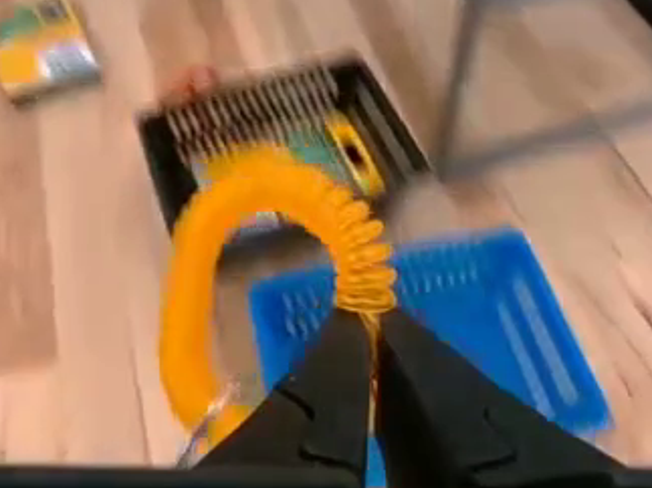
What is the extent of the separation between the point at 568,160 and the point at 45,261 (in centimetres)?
36.0

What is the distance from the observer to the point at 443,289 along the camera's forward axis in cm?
38.2

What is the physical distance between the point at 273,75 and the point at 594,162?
23.1 centimetres

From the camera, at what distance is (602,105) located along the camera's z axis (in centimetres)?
49.0

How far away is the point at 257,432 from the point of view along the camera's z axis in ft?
0.211

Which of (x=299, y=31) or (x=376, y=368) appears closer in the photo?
(x=376, y=368)

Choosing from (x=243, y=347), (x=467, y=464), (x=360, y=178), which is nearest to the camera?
(x=467, y=464)

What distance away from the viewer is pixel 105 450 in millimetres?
351

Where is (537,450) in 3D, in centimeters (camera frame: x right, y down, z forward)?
(2.0, 1.9, 6.2)

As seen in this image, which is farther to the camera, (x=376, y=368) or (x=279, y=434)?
(x=376, y=368)

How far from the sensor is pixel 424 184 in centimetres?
44.9

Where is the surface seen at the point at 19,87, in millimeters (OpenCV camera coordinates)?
(-232, -118, 481)

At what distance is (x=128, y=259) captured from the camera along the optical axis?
415 millimetres

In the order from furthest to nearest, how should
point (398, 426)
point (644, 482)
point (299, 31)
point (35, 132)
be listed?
point (299, 31) → point (35, 132) → point (398, 426) → point (644, 482)

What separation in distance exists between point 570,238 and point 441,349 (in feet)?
1.206

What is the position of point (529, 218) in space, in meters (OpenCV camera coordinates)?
(0.134, -0.017, 0.435)

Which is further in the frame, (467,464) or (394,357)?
(394,357)

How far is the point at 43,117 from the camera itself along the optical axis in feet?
1.567

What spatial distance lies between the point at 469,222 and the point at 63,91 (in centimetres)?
31.9

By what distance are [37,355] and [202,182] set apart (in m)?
0.149

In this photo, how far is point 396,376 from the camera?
82mm

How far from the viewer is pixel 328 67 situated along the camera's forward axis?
1.428ft

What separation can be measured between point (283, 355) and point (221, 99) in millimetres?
172
